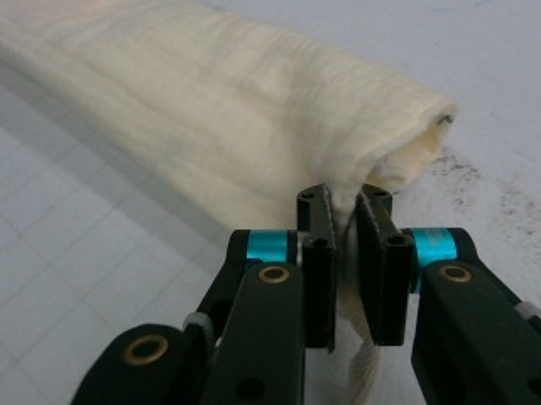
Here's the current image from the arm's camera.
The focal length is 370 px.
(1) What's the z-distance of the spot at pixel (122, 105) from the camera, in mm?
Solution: Roughly 140 millimeters from the viewpoint.
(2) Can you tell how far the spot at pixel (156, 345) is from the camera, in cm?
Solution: The depth is 5.7 centimeters.
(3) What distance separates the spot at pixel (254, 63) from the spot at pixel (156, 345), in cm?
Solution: They're about 10.8 centimeters apart.
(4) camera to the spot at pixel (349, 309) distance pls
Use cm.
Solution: 9.2 centimeters.
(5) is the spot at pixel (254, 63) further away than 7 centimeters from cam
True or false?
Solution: True.
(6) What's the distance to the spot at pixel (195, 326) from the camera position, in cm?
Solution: I'd say 6.3 centimeters.
